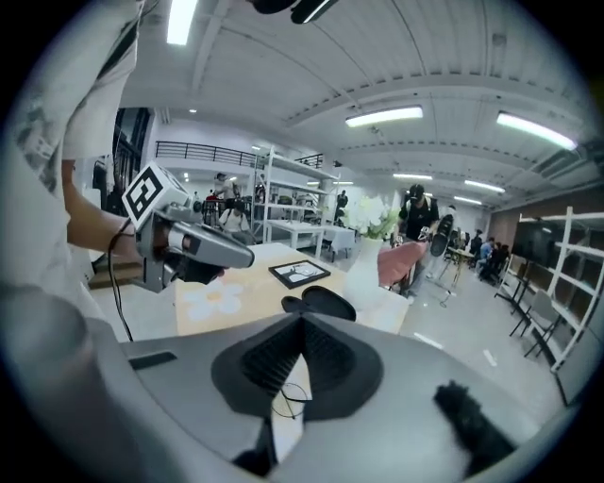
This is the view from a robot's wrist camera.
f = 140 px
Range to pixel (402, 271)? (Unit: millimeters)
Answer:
approximately 1435 mm
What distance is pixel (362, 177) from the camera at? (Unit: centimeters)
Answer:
approximately 548.8 cm
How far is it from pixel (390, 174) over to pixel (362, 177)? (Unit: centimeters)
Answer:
approximately 115.0 cm
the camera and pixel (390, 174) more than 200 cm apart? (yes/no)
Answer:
yes
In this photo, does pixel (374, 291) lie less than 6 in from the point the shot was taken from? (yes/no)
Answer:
no
